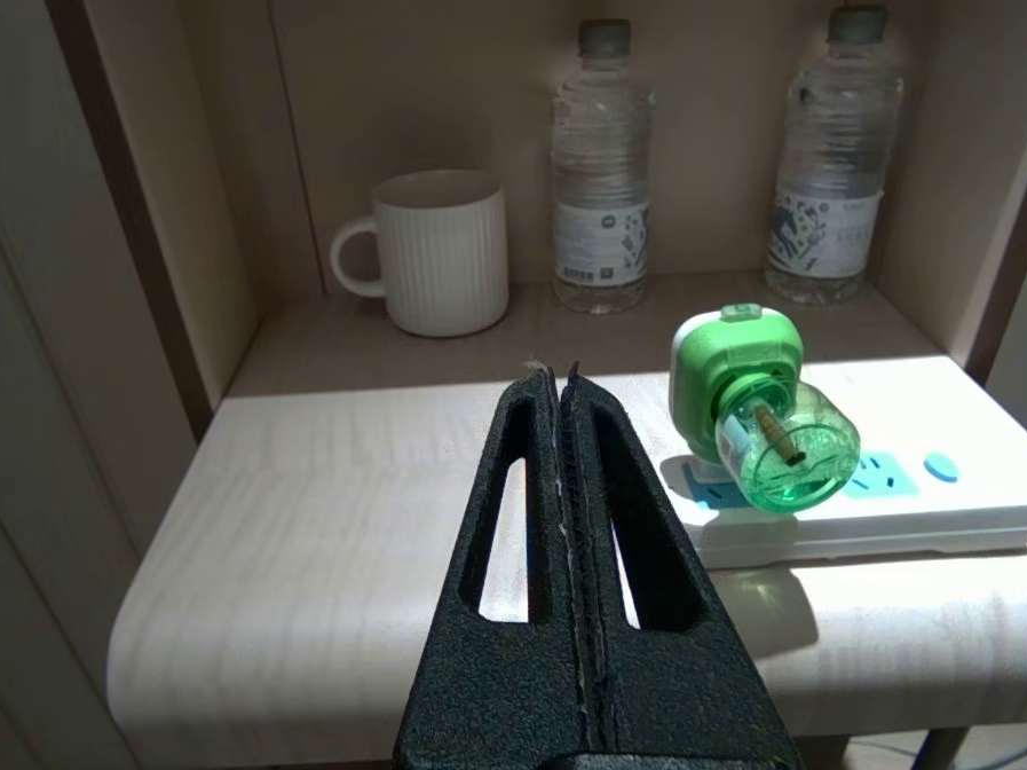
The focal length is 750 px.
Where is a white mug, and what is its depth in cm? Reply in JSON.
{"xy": [437, 221], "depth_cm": 48.2}
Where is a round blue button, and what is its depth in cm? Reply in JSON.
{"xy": [941, 468], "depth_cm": 33.4}
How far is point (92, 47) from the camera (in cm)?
35.5
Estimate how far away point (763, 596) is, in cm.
32.4
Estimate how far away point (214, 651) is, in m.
0.33
